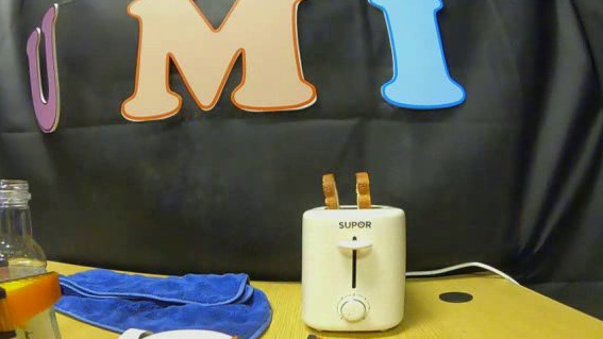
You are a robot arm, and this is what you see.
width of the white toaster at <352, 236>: 5 inches.
